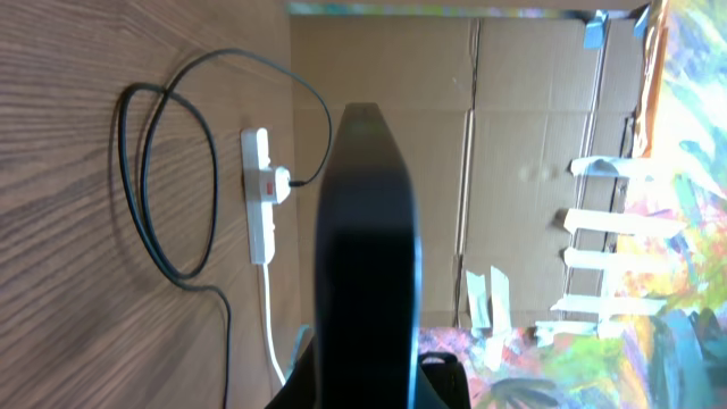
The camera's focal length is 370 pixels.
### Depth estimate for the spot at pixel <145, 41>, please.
29.2 centimetres

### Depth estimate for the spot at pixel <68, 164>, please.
21.6 centimetres

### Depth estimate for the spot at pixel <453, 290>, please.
103.5 centimetres

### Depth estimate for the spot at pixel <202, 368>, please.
39.5 centimetres

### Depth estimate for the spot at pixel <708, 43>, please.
88.2 centimetres

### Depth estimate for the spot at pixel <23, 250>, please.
18.7 centimetres

